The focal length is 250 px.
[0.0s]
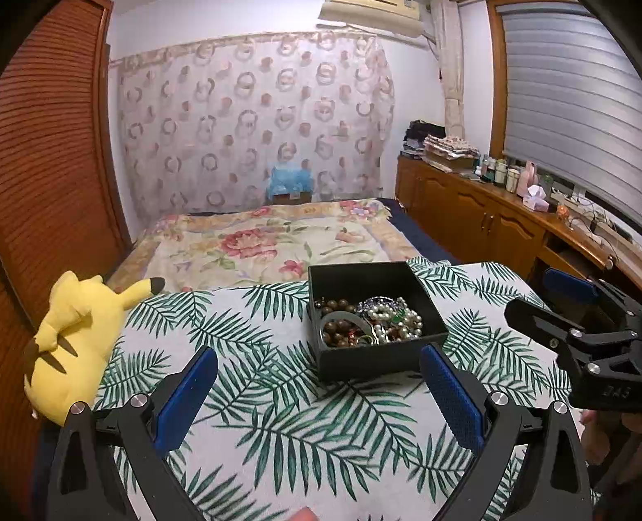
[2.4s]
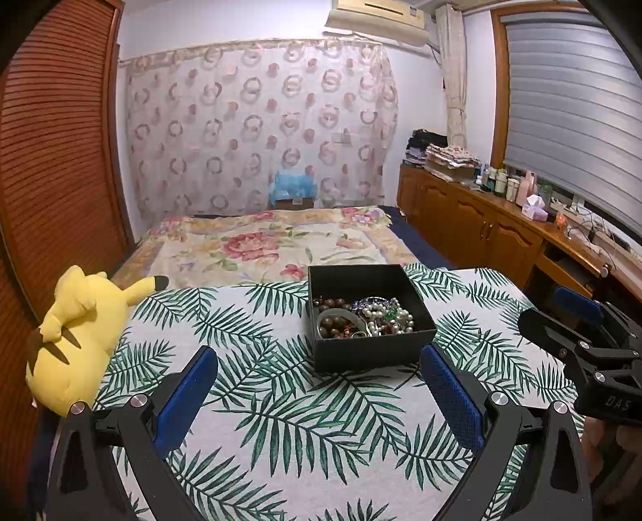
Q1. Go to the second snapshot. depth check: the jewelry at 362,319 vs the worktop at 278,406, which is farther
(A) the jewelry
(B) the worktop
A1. A

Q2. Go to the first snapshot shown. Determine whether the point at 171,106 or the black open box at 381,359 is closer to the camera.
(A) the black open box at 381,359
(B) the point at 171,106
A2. A

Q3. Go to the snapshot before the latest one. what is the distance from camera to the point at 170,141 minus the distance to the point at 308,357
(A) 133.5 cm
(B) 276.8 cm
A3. A

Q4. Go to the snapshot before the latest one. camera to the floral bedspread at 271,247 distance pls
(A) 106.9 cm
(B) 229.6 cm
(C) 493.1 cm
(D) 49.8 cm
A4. A

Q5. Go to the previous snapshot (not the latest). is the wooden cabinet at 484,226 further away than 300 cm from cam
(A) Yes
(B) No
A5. B

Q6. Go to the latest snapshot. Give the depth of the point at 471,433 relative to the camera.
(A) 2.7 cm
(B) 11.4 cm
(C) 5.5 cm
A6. C

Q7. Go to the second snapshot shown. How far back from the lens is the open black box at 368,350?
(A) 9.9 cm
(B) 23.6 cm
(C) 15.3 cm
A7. B

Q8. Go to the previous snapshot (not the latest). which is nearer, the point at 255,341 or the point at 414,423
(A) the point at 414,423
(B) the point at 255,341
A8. A

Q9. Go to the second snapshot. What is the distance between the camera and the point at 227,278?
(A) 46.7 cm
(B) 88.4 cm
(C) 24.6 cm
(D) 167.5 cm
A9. B

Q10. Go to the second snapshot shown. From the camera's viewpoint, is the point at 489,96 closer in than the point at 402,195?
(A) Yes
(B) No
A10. A

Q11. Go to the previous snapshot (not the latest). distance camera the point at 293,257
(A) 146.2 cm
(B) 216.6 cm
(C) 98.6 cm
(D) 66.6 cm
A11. C

